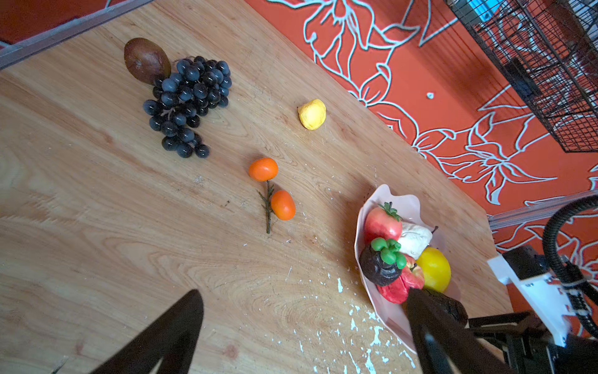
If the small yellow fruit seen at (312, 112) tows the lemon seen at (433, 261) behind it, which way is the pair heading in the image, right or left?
left
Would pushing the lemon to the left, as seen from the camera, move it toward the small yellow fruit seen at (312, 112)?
yes
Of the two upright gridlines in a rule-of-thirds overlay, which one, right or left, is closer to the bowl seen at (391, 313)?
right
